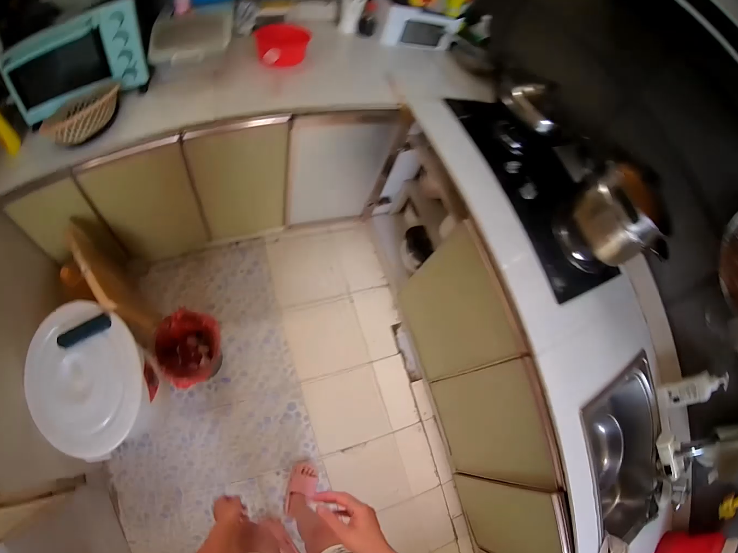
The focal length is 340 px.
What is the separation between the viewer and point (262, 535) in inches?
23.09

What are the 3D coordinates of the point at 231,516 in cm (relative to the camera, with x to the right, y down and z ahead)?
(-23.1, 42.4, 44.0)

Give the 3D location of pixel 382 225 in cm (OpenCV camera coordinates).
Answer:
(6.5, -23.7, 155.2)

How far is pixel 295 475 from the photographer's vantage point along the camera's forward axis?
3.504 ft

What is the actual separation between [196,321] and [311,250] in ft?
2.02

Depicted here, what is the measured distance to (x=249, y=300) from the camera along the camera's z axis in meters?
1.31

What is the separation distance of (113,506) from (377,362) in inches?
51.35

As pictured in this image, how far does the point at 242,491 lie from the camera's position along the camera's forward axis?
1001 millimetres

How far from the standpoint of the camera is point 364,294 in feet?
4.65

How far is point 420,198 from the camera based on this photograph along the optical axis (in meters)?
1.28

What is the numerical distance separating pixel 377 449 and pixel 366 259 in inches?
32.18

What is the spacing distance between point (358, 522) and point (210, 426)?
0.96m

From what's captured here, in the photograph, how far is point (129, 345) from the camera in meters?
0.70

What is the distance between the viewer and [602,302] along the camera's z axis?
80.1 cm

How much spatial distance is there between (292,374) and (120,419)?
0.69m

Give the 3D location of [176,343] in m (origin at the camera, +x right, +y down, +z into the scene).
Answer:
(-0.667, 0.232, 1.012)

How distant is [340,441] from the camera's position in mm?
1203

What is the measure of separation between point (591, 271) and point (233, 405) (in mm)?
1297
